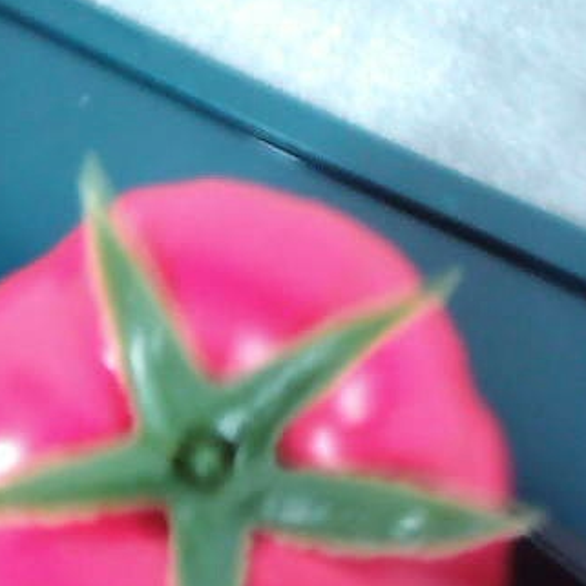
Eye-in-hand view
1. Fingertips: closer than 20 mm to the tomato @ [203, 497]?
no
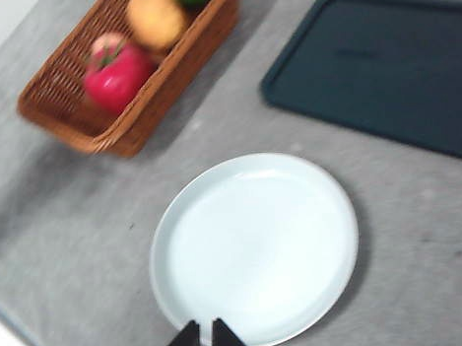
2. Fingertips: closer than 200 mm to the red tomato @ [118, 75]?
no
